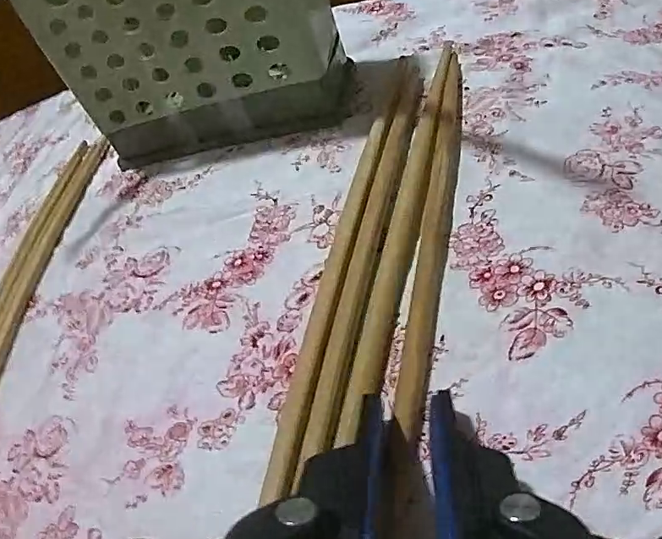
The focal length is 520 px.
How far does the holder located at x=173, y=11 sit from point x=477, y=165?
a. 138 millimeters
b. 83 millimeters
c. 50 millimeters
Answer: a
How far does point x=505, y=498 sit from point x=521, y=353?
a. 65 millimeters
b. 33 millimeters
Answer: a
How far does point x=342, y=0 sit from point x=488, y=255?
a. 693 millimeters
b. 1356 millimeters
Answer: b
